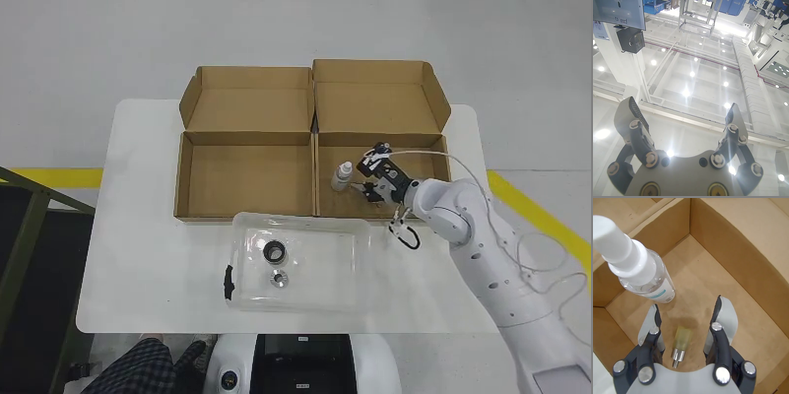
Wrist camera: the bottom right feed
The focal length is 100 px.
Is the width of the metal stem @ 681,342 above 2 inches? Answer yes or no. Answer: No
For this image, determine the depth of the metal stem @ 681,342. Roughly is fine. Answer: 6 inches
